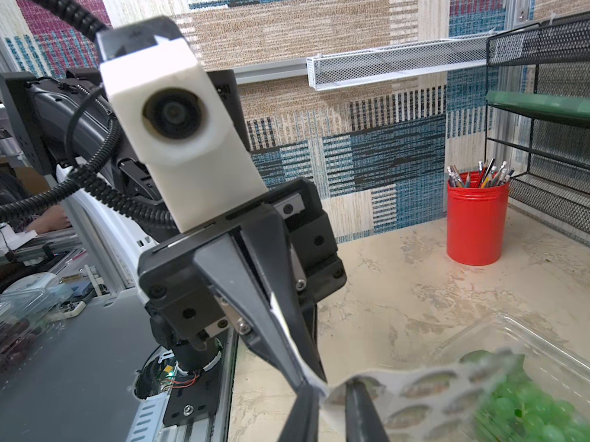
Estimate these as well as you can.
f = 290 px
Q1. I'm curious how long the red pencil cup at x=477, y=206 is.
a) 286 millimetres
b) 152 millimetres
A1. b

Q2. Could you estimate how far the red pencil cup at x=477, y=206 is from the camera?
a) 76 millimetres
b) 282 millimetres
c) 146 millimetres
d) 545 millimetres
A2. d

